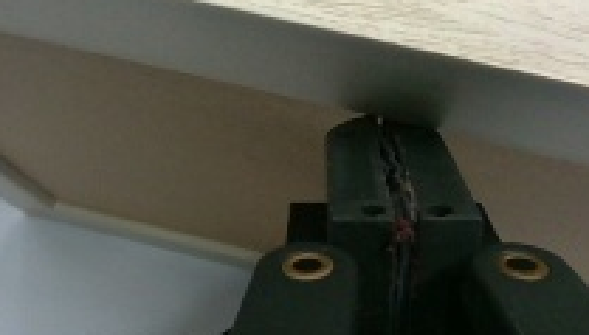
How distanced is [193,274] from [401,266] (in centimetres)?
19.4

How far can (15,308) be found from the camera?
24.5 cm

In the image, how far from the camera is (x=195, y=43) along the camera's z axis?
0.348 ft

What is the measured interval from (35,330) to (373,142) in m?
0.195

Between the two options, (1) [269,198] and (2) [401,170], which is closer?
(2) [401,170]

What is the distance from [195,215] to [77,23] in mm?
135

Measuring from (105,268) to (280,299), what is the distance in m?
0.211

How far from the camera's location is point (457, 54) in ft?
0.302

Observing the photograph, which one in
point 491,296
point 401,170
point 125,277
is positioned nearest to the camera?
point 491,296

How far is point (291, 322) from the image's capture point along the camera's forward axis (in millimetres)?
62

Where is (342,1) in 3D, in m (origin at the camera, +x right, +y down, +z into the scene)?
(0.008, -0.027, 0.097)

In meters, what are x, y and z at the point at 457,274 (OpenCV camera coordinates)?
(0.021, 0.014, 0.078)

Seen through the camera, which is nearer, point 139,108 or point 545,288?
point 545,288

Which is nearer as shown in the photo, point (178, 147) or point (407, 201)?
point (407, 201)

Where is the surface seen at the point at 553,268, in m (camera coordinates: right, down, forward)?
(0.030, 0.012, 0.070)

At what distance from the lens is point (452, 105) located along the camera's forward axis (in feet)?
0.294

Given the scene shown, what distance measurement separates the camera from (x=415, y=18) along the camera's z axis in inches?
3.75

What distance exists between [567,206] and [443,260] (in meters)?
0.087

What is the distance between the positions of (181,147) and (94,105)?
0.027 m

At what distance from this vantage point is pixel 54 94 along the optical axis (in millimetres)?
163

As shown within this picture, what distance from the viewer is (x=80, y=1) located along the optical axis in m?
0.103

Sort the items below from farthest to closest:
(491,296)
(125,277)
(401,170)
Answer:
1. (125,277)
2. (401,170)
3. (491,296)

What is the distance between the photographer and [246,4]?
0.314 feet
